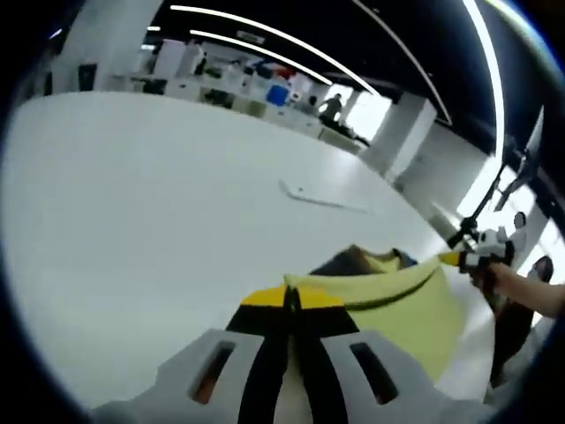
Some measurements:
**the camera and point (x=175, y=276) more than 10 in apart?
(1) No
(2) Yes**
1

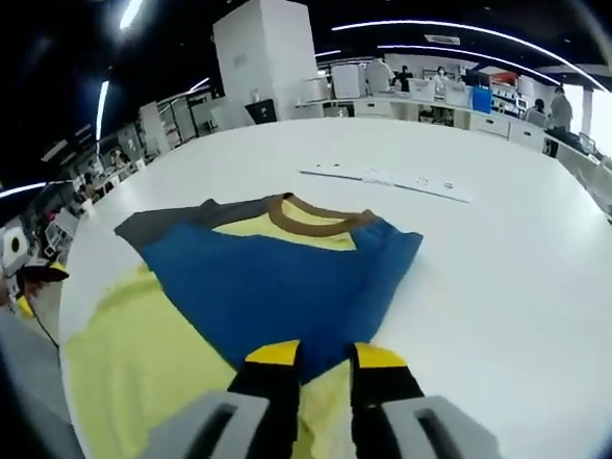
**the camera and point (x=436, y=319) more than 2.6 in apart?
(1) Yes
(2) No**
1

